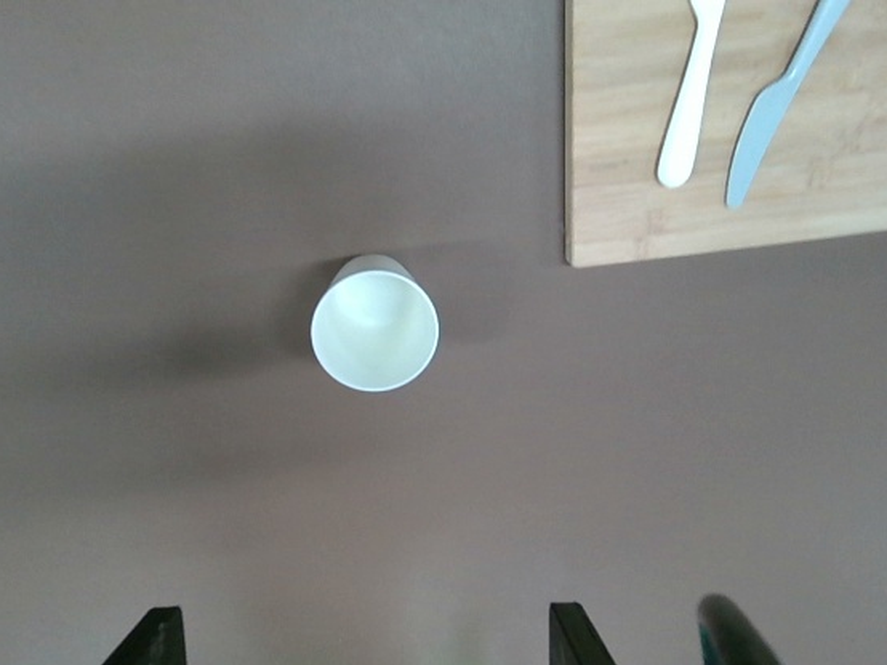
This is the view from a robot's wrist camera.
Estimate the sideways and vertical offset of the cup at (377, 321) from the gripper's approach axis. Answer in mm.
Move 8 millimeters left and 74 millimeters up.
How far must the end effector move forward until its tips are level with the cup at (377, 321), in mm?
About 285 millimeters, forward only.
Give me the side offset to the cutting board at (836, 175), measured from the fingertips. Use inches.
11.9 inches right, approximately.
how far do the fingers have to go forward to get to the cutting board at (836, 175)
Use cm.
Approx. 26.8 centimeters.
